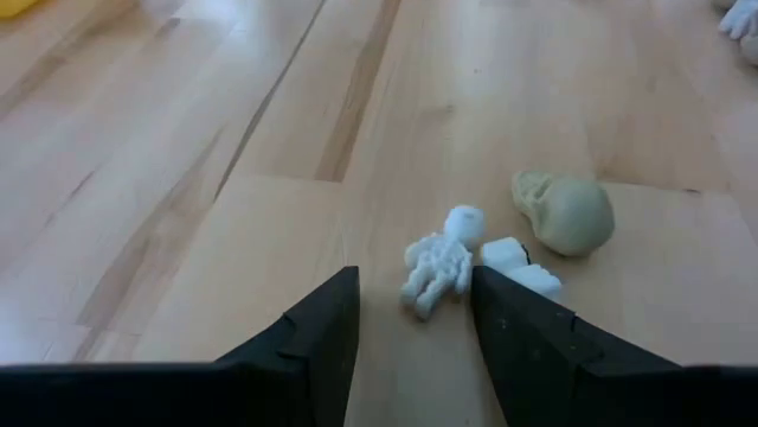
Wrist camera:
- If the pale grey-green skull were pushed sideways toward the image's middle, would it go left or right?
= left
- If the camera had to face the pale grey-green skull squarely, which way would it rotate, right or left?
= right
